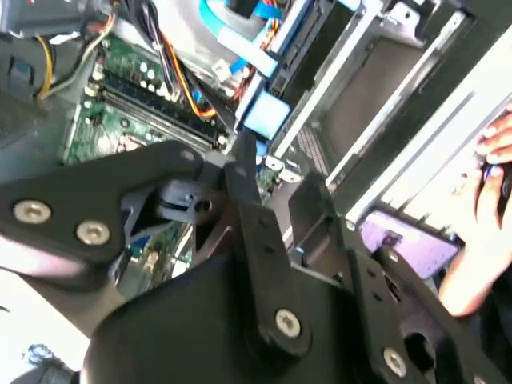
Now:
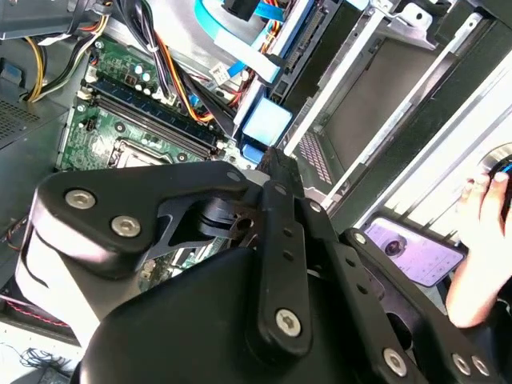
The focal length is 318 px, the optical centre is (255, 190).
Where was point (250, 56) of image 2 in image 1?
[250, 52]
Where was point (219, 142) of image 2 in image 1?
[221, 137]
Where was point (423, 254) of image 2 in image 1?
[419, 247]
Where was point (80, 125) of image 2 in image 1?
[86, 120]
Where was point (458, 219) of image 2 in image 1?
[452, 213]
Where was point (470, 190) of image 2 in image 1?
[464, 185]
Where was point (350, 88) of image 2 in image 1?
[346, 85]
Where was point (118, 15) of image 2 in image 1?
[125, 15]
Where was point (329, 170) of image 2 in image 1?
[326, 162]
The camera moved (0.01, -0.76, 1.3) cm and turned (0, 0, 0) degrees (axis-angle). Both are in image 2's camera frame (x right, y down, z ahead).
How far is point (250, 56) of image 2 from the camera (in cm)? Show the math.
In image 1: (250, 52)
Lens distortion: small
Without the rotation = (250, 52) rotated by (0, 0, 0) degrees = (250, 52)
Shift in y = 52 - 56 = -4 px, too small to triangulate
Depth ≈ 14.5 cm
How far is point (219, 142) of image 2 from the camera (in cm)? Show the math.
In image 1: (221, 137)
Lens distortion: small
Without the rotation = (221, 137) rotated by (0, 0, 0) degrees = (221, 137)
Shift in y = 137 - 142 = -5 px, too small to triangulate
Depth ≈ 33.7 cm
